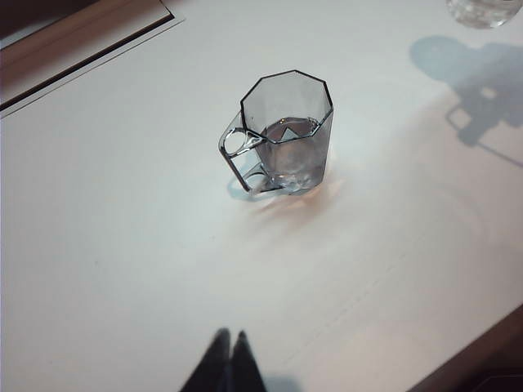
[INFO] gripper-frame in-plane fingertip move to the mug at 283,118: right 2.2cm; down 3.4cm
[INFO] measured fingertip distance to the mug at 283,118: 30.9cm
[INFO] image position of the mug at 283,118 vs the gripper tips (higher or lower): higher
